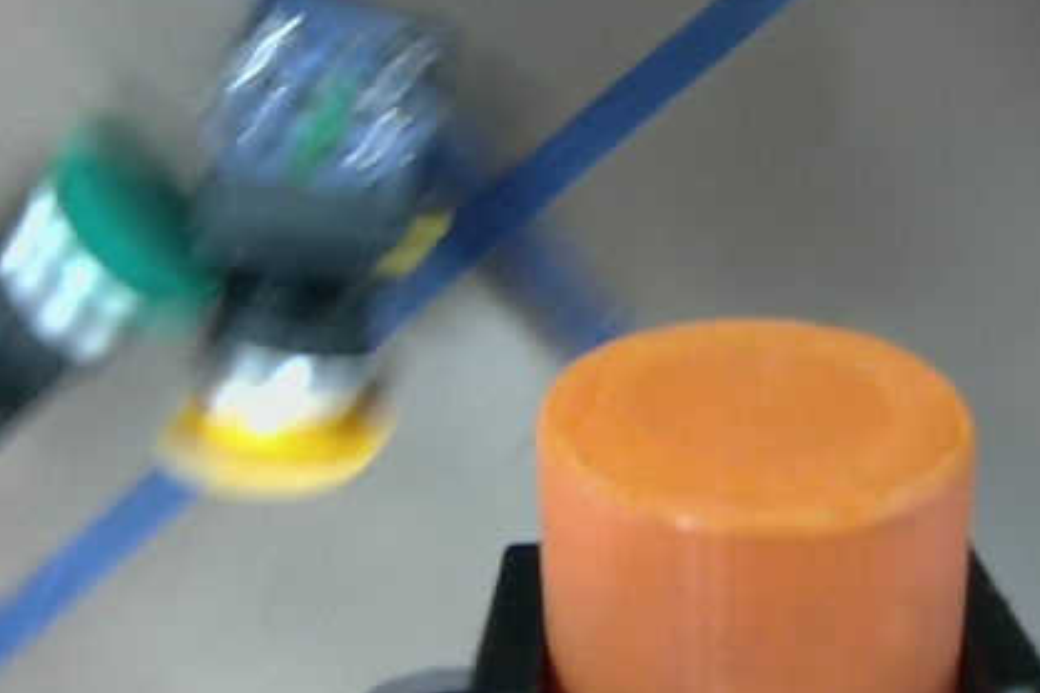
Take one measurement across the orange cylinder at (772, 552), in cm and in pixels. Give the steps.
Physical size ≈ 4.1 cm
Opposite edges: (542, 552), (966, 552)
Size in the image = 966 − 542 = 424 px
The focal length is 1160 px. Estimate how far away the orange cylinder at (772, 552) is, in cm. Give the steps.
Distance from the camera = focal length × physical size ÷ size in the image = 1160 × 4.1 ÷ 424 = 11.2 cm
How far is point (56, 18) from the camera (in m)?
0.204
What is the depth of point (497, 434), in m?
0.226
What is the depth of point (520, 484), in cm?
22.9
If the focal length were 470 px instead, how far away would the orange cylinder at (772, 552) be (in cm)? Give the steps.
Distance from the camera = focal length × physical size ÷ size in the image = 470 × 4.1 ÷ 424 = 4.5 cm
